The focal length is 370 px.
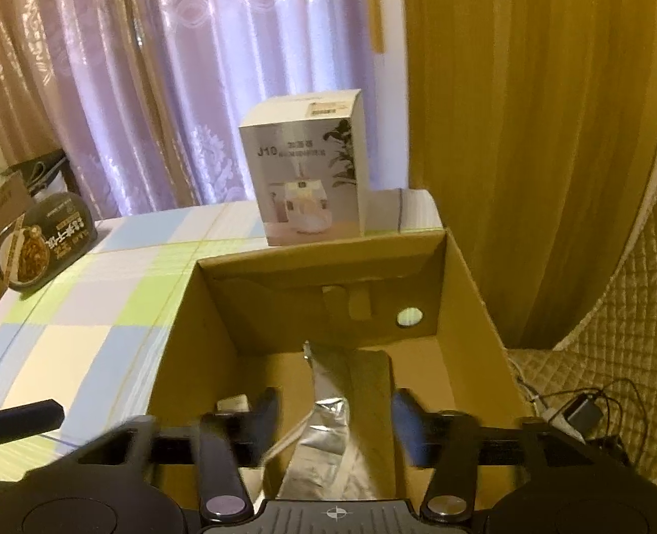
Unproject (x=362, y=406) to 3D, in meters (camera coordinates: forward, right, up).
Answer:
(0.260, 0.025, -0.100)

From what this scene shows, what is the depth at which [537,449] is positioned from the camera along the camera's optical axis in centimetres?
6.7

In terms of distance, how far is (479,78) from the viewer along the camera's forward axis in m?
0.478

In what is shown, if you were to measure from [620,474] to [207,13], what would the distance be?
152.0 centimetres

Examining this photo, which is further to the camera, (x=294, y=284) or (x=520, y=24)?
(x=520, y=24)

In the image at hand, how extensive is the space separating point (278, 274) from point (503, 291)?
1.962ft

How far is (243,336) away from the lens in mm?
359

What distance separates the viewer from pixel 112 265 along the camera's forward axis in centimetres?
55.0

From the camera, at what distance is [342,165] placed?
1.412 feet

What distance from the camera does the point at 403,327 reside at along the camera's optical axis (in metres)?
0.364

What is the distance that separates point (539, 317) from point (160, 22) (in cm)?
151.9

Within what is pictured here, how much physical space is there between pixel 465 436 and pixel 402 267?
0.776 feet

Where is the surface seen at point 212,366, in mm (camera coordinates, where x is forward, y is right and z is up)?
(301, -98, -82)

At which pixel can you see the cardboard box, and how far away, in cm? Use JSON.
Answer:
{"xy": [463, 280], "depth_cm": 26.1}

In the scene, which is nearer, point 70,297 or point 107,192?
point 70,297

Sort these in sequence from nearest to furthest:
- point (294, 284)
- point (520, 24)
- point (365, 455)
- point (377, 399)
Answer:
point (365, 455) → point (377, 399) → point (294, 284) → point (520, 24)

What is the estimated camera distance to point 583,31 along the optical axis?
39.7cm

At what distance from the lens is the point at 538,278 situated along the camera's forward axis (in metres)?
0.713
